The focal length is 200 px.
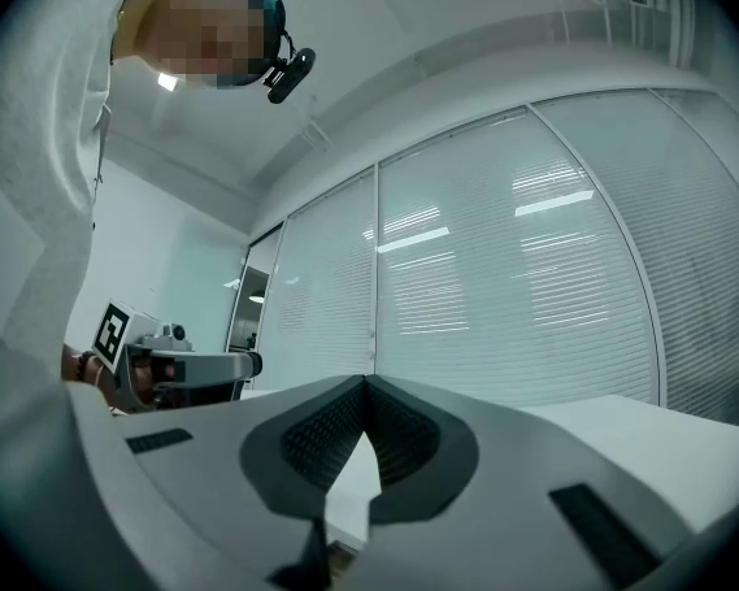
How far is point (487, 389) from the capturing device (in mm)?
600

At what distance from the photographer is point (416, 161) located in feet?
3.52

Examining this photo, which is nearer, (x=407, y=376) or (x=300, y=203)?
(x=407, y=376)

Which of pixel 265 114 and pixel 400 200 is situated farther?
pixel 265 114

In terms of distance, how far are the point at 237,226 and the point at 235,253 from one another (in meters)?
0.44

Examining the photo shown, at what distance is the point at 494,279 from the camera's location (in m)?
0.68

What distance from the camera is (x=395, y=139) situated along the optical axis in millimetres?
1215

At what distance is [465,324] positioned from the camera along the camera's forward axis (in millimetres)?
705

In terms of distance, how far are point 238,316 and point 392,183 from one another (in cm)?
237.9

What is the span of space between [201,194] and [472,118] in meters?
3.13

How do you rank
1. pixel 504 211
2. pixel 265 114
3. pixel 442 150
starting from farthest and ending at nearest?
pixel 265 114 → pixel 442 150 → pixel 504 211

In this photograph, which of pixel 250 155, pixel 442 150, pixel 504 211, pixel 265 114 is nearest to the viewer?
pixel 504 211

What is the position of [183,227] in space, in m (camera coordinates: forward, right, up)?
(1.714, -2.248, 0.770)

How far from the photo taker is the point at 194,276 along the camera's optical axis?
5.877 feet

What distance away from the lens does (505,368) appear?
1.925ft

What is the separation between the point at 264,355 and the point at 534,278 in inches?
65.07

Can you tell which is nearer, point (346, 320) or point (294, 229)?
point (346, 320)

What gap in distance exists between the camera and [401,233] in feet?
3.22

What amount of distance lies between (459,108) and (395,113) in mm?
652

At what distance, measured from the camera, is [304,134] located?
1761 mm

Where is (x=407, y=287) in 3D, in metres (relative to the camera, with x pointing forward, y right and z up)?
(0.884, 0.172, 0.035)

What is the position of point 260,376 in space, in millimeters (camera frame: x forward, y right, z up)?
(1300, -801, -615)

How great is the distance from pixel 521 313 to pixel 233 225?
10.110 ft
